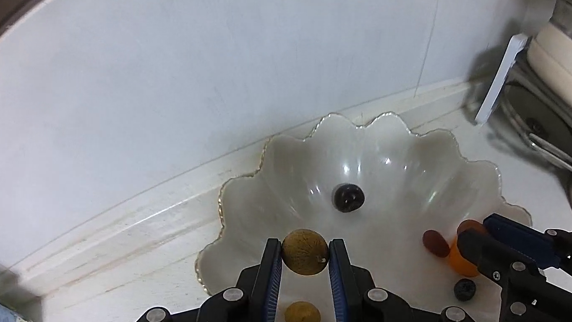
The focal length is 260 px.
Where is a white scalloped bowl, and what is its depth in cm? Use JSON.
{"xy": [413, 164], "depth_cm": 25.7}
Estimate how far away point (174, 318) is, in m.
0.066
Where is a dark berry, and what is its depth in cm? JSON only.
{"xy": [350, 196], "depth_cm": 24.3}
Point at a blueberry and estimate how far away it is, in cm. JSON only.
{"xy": [464, 289], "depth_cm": 19.1}
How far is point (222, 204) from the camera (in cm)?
19.2
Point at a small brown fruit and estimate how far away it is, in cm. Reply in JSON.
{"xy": [302, 316], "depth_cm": 17.7}
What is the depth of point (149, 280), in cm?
21.6
